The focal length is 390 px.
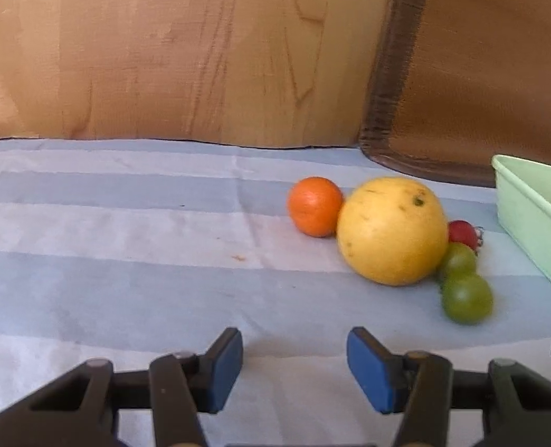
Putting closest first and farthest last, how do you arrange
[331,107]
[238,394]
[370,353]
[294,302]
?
[370,353], [238,394], [294,302], [331,107]

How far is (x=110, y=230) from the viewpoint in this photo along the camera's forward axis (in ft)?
0.772

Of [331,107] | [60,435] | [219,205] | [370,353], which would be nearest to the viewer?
[60,435]

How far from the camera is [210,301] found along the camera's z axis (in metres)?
0.194

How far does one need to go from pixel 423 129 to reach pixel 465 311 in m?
0.320

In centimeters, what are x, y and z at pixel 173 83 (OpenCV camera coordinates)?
(-10.4, -14.2, 37.2)

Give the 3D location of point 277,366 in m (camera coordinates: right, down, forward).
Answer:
(0.000, 0.062, 0.163)

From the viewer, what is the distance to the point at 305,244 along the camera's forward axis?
0.814 ft

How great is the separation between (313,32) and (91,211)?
10.59 inches

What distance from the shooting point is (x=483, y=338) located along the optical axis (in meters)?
0.189

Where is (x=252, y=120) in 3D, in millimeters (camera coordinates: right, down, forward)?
(-25, -107, 399)

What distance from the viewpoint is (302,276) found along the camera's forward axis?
22.0 centimetres

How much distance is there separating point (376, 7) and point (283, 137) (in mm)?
176

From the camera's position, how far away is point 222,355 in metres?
0.117

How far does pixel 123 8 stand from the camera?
12.83 inches

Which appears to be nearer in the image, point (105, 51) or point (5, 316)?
point (5, 316)

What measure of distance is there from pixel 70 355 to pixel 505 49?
1.721 feet

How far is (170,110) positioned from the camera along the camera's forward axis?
38.7cm

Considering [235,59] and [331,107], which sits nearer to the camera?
[235,59]

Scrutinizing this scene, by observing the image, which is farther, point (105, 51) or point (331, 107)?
point (331, 107)

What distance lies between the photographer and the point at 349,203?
0.217m

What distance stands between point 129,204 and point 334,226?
0.145m

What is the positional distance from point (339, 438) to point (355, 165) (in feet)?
1.005
